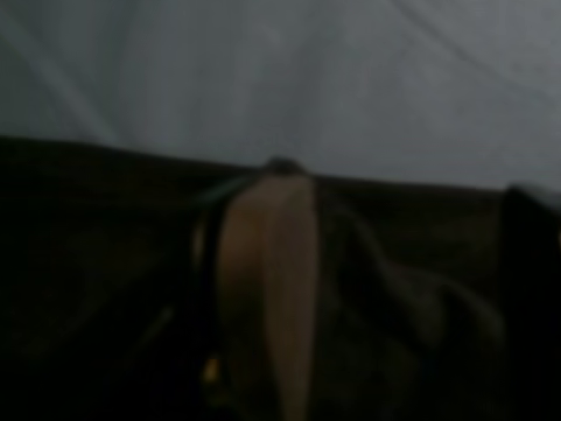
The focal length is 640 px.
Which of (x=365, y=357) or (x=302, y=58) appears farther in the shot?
(x=302, y=58)

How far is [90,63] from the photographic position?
279 mm

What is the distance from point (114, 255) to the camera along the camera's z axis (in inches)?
8.48

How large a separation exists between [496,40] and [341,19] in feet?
0.205

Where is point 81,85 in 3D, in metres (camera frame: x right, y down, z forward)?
(-0.076, -0.048, 0.276)

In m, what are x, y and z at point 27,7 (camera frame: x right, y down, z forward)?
(-0.101, -0.083, 0.296)

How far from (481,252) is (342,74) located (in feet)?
0.327

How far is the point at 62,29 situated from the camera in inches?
11.33

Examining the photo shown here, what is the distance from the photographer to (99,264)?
0.216 meters

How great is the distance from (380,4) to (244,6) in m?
0.056

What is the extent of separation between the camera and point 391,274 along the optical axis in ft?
0.624

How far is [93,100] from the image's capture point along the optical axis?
272 millimetres

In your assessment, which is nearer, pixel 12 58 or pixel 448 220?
pixel 448 220

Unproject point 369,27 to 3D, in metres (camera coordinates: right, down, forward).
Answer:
(0.036, -0.073, 0.259)

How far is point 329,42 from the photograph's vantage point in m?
0.261

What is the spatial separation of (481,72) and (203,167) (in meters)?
0.110

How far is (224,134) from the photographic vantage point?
10.11 inches

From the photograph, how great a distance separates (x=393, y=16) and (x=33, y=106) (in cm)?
14.6

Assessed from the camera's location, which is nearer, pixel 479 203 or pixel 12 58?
pixel 479 203

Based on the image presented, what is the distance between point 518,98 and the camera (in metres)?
0.234
